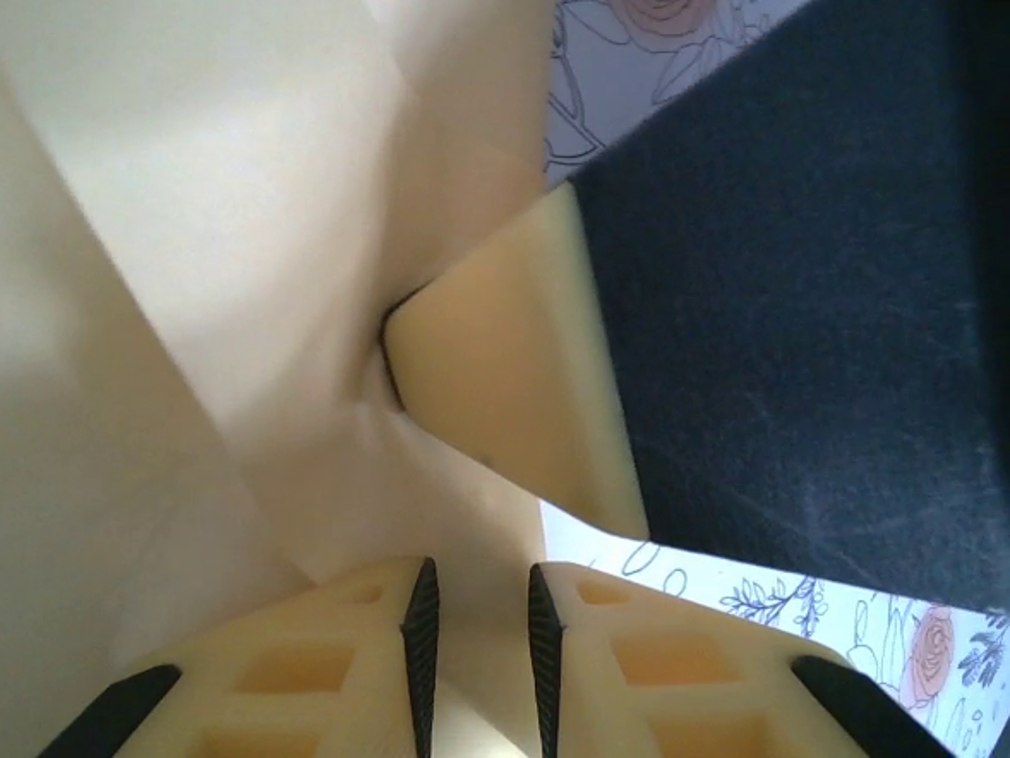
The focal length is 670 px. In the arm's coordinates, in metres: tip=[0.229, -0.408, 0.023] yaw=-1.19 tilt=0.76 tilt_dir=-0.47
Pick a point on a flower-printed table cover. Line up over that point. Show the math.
Flower-printed table cover: at (649, 12)
Going straight down, the gripper lands at: (458, 578)
Gap right in the picture: about 0.041 m
Gap up in the picture: about 0.095 m
Picture right, in the arm's axes = (cos(yaw), sin(yaw)) = (cos(-1.19), sin(-1.19)) = (0.372, -0.928)
Picture up, in the arm's axes = (-sin(yaw), cos(yaw)) = (0.928, 0.372)
Move = gap right * picture right + gap up * picture up = 0.041 * (0.372, -0.928) + 0.095 * (0.928, 0.372) = (0.103, -0.003) m
New position = tip + move = (0.229, -0.408) + (0.103, -0.003) = (0.332, -0.411) m
Distance to move = sqrt(0.103^2 + (-0.003)^2) = 0.103 m
Already lined up (within 0.02 m)? 0.103 >= 0.02, so no
